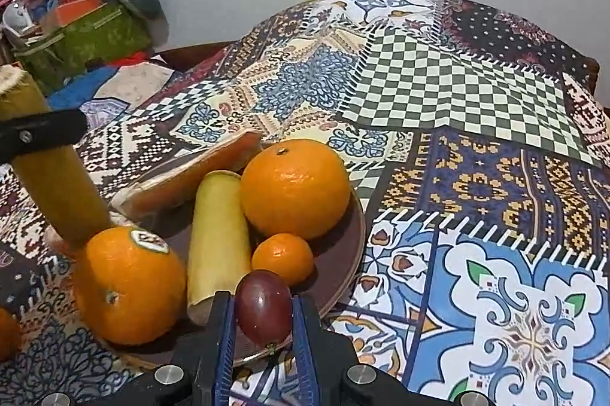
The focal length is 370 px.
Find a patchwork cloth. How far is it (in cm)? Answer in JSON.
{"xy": [517, 273], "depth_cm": 17.7}
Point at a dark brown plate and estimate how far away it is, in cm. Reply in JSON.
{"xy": [337, 252], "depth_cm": 20.9}
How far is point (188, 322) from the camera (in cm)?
19.7
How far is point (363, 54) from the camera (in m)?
0.401
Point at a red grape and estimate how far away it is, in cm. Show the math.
Position in the image: (264, 319)
Edge pixels: (263, 270), (263, 346)
Apparent size = 346 − 270 = 76 px
True size ≈ 2.5 cm
Distance from the camera = focal length × true size ÷ apparent size = 370 × 2.5 ÷ 76 = 12.2 cm
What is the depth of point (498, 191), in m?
0.227
